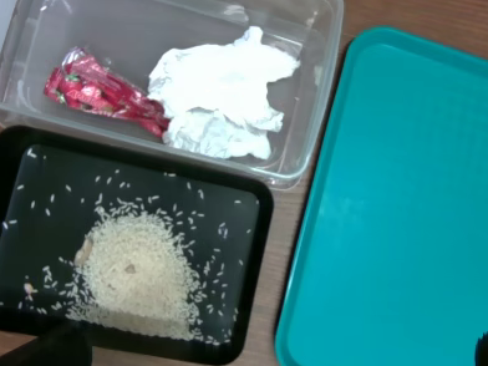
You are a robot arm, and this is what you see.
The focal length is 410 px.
Q1. Relative to where the hand is now, is the black tray at (8, 250) left or right? Return JSON.
A1. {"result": "left"}

Q2. I'm aiming for the teal tray at (421, 264): left or right from here? Return JSON.
A2. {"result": "right"}

Q3. Depth of the teal tray at (421, 264) from the viewer, in metres? Return JSON.
A3. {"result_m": 0.471}

